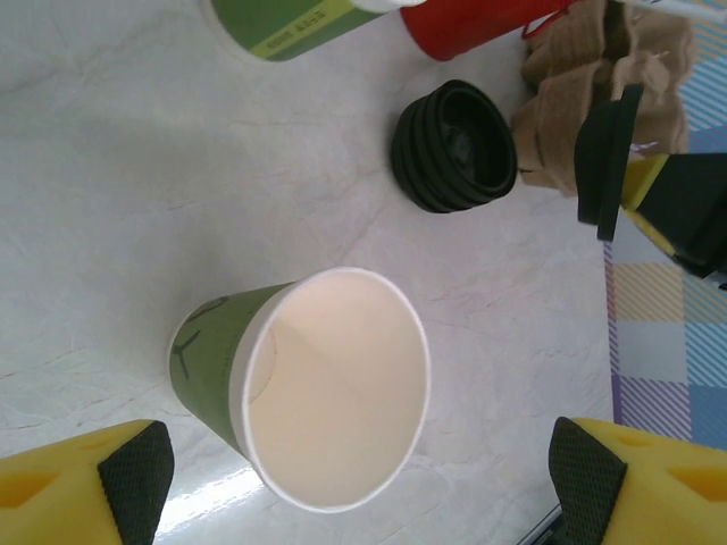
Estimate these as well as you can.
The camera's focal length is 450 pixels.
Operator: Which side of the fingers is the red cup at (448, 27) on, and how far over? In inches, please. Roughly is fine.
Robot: 3 to the right
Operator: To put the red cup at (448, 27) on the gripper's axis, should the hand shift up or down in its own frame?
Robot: up
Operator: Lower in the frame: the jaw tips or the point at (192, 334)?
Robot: the jaw tips
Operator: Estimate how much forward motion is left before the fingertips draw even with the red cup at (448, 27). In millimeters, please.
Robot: 324
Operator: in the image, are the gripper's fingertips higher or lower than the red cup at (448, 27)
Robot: lower
